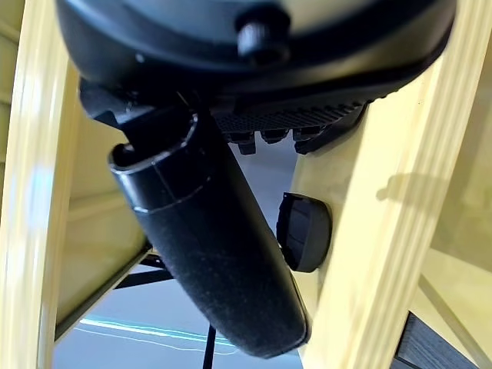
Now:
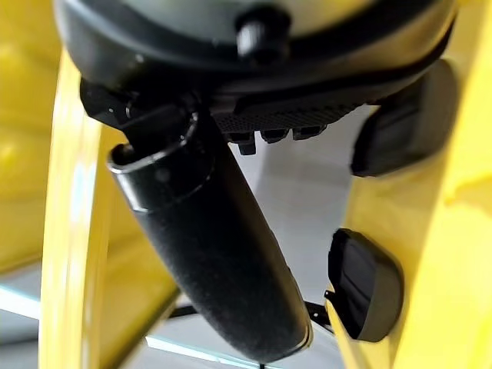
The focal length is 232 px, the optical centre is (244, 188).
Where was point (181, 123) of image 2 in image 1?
on the gripper
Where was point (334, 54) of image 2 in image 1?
on the gripper
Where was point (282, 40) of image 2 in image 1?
on the gripper
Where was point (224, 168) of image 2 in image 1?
on the gripper
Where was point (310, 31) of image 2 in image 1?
on the gripper
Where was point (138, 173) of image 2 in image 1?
on the gripper
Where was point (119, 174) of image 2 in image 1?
on the gripper
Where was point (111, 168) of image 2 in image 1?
on the gripper
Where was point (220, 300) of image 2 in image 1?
on the gripper
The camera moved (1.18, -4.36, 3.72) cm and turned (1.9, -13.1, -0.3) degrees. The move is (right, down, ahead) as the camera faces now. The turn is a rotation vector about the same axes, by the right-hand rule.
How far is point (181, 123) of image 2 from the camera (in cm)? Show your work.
Match in image 1: it moves with the camera, so can't triangulate
Depth ≈ 5.7 cm
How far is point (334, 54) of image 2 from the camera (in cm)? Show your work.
Match in image 1: it moves with the camera, so can't triangulate
Depth ≈ 5.5 cm
